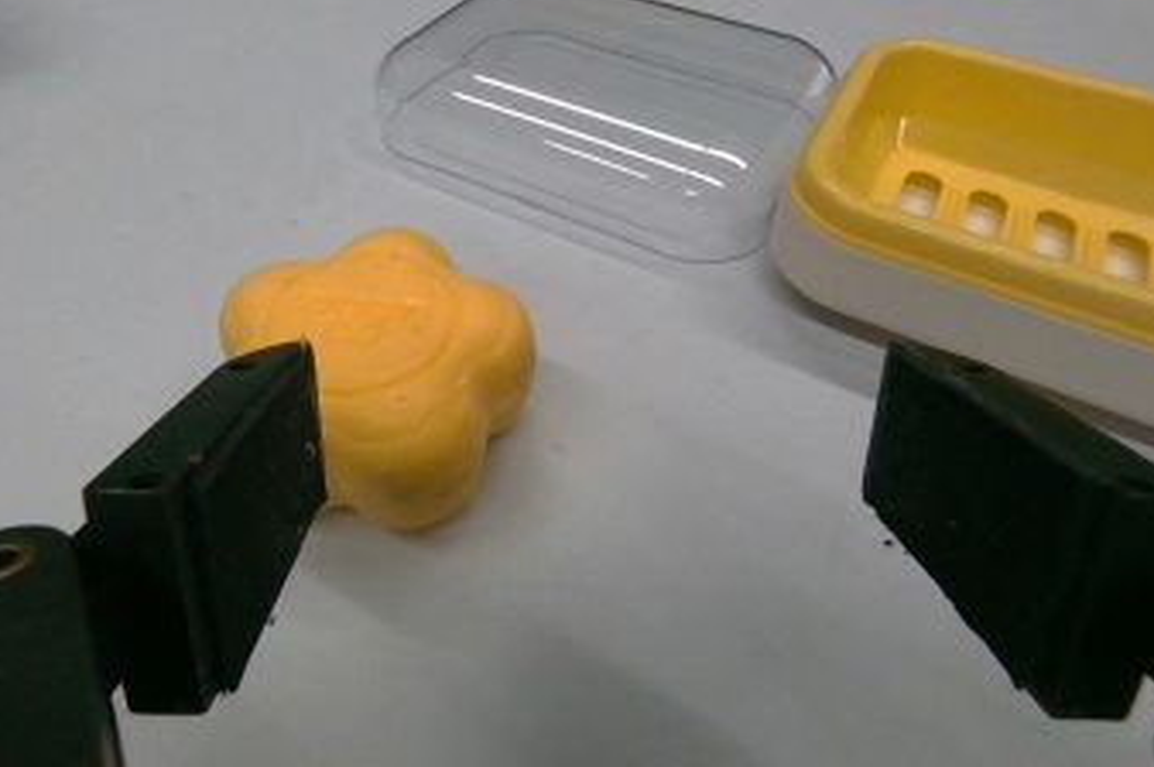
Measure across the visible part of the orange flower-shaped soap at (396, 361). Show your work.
Physical size ≈ 5.6 cm
Endpoints: (327, 257), (479, 485)
Size in the image = √((479 − 327)² + (485 − 257)²) = 274 px
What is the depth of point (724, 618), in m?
0.14
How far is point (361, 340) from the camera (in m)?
0.14
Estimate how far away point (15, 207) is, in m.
0.22
